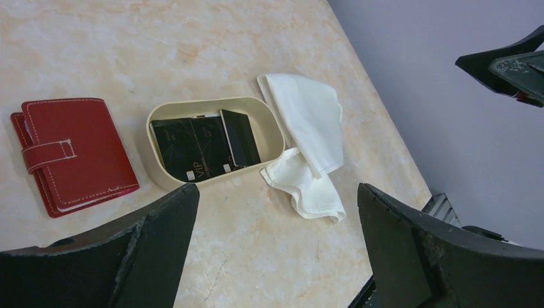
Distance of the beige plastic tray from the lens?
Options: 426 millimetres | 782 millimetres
426 millimetres
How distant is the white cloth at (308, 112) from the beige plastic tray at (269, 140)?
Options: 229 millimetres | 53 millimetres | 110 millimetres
110 millimetres
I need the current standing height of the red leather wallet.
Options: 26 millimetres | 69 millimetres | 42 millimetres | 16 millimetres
26 millimetres
